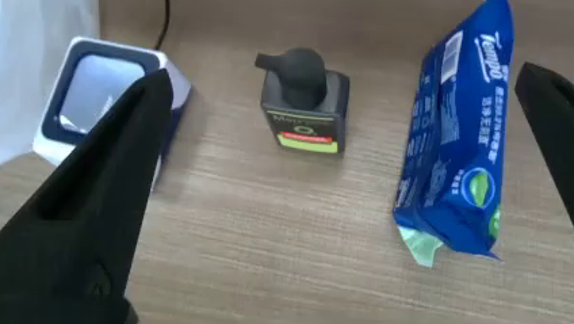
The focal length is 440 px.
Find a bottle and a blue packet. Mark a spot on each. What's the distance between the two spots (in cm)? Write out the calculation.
Bottle: pixel (305, 90), depth ≈ 29.5 cm
Blue packet: pixel (450, 187), depth ≈ 28.8 cm
Difference in the image plane ≈ 11.4 cm
Depth difference = 29.5 - 28.8 = 0.7 cm
Straight-line distance = √(difference in the image plane² + depth difference²) = √(11.4² + 0.7²) = 11.4 cm
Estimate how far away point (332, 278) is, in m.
0.366
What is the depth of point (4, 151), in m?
0.365
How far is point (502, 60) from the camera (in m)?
0.317
